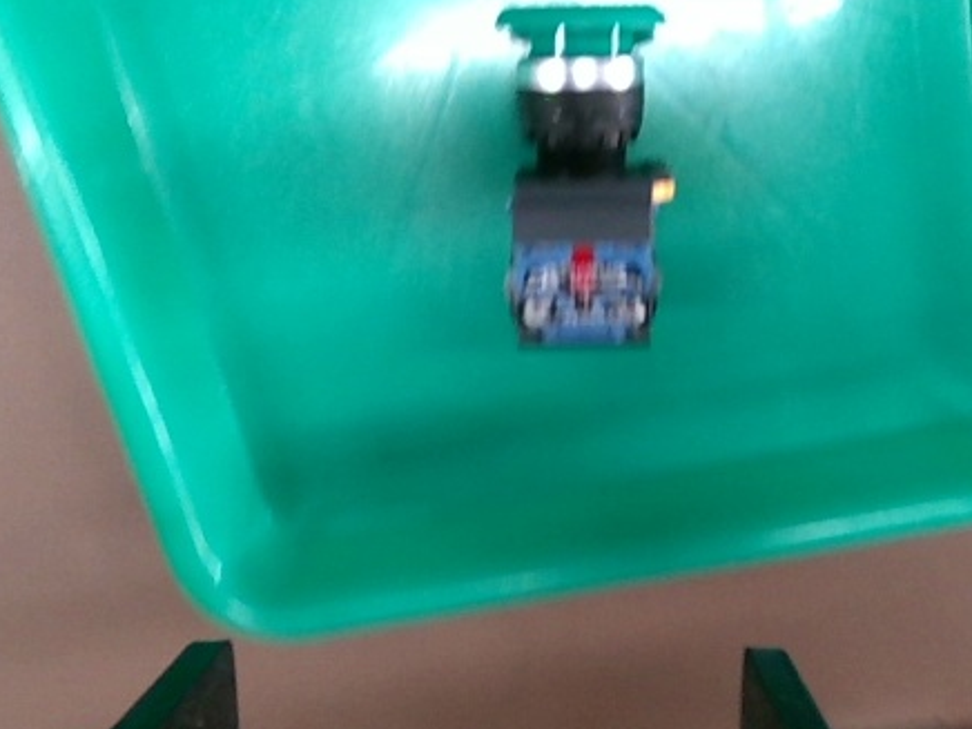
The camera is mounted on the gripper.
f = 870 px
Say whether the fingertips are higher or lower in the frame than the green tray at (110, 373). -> Lower.
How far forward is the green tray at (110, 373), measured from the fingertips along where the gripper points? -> 2.4 in.
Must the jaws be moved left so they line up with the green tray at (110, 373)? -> Yes.
